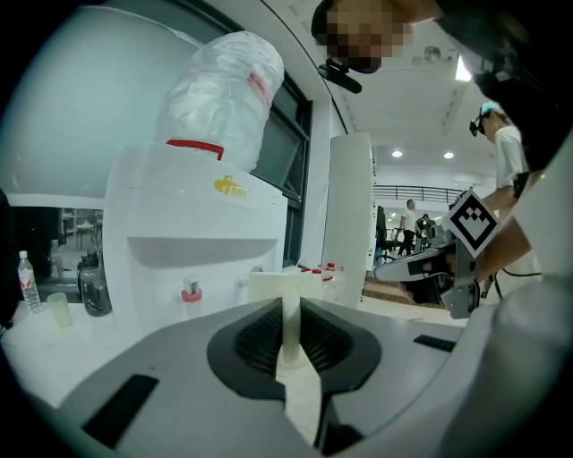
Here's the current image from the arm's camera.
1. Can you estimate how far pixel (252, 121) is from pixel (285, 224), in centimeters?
23.5
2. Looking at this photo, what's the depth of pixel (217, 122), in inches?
6.9
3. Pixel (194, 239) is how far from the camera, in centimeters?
14.3
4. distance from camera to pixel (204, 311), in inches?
7.1
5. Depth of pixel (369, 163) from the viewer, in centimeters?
110.3
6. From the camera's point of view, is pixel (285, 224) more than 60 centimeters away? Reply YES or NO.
NO
